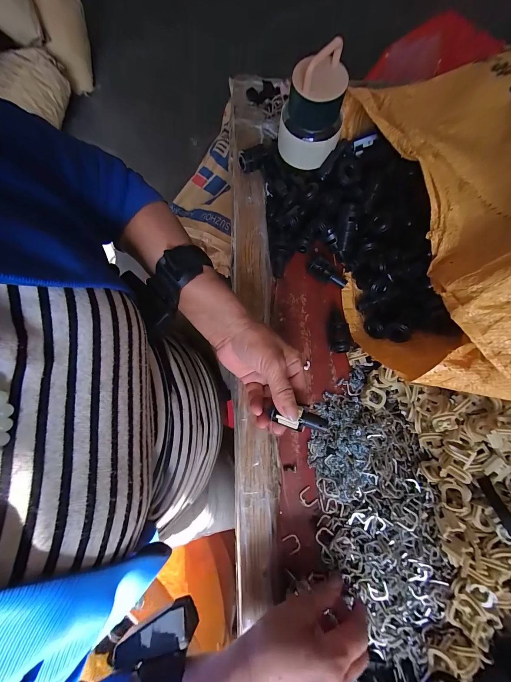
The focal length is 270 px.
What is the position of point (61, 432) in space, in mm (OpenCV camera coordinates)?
(-108, 51, 150)

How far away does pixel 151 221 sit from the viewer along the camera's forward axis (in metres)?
0.260

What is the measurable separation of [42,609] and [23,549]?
0.094 feet

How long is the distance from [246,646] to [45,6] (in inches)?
83.88

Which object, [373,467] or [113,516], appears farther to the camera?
[373,467]

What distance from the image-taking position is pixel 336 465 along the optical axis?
30.7 centimetres

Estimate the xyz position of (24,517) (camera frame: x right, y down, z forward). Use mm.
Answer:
(-113, 86, 132)

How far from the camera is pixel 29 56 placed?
1127 millimetres

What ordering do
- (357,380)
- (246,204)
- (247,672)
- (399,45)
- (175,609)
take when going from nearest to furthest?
(247,672) < (175,609) < (357,380) < (246,204) < (399,45)

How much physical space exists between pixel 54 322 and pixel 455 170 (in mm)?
365

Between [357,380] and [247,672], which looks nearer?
[247,672]

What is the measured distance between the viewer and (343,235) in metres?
0.326

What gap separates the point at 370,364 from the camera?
33.8 centimetres

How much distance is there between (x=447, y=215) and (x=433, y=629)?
40.4 centimetres

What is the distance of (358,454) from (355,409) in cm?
5.2

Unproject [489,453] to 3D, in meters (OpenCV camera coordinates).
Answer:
(0.236, 0.114, 0.273)

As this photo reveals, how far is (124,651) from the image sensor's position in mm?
242

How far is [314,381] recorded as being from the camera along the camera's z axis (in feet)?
1.118

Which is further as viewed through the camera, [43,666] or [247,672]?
[247,672]

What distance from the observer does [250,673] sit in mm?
216

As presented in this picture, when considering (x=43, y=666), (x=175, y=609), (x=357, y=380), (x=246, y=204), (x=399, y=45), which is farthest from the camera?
(x=399, y=45)

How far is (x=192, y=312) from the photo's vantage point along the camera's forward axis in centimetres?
26.9

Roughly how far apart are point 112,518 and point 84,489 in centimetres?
2.5
